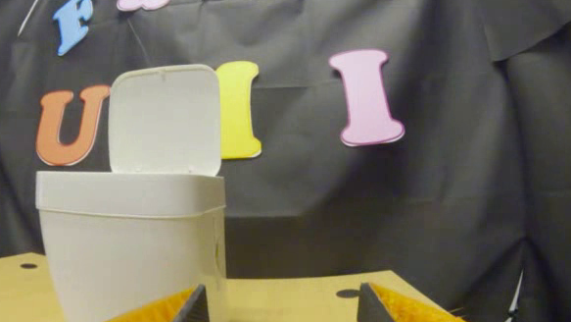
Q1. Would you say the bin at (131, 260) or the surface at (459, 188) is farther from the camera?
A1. surface at (459, 188)

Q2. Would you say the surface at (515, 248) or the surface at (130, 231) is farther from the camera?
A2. surface at (515, 248)

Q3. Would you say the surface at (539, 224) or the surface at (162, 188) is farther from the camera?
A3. surface at (539, 224)

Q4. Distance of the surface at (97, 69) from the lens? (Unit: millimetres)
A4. 896

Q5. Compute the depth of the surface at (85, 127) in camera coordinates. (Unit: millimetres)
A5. 861

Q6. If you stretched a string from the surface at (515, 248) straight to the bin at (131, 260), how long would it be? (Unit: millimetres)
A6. 925

